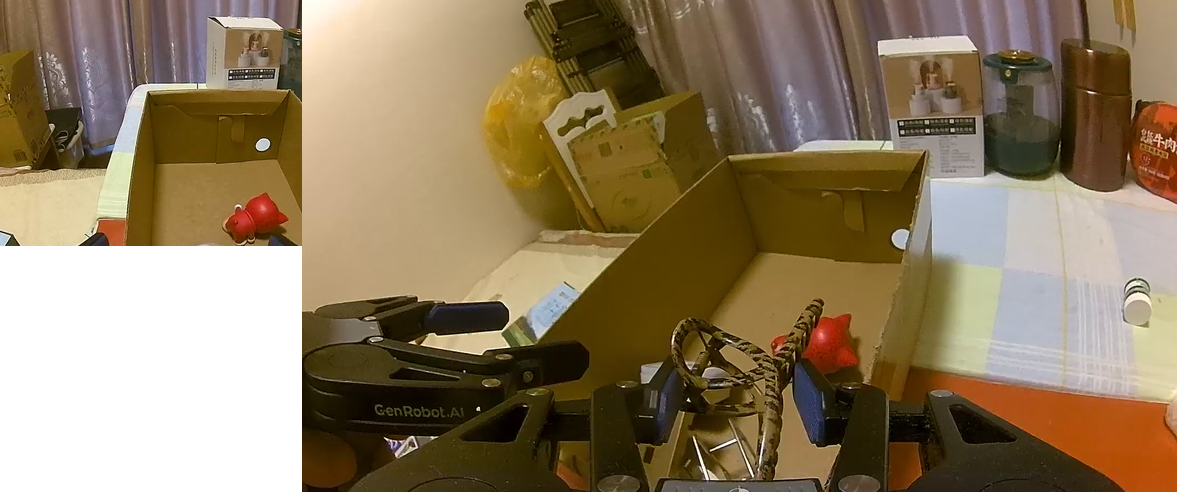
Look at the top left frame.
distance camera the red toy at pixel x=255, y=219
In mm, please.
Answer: Looks like 313 millimetres.
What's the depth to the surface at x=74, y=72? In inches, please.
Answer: I'd estimate 65.8 inches.
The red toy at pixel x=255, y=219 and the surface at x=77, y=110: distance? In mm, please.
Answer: 1530 millimetres or so.
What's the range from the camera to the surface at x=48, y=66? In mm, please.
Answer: Estimated at 1634 millimetres.
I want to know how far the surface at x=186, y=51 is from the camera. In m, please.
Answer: That's 1.498 metres.
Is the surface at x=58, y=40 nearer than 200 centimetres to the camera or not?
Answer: yes
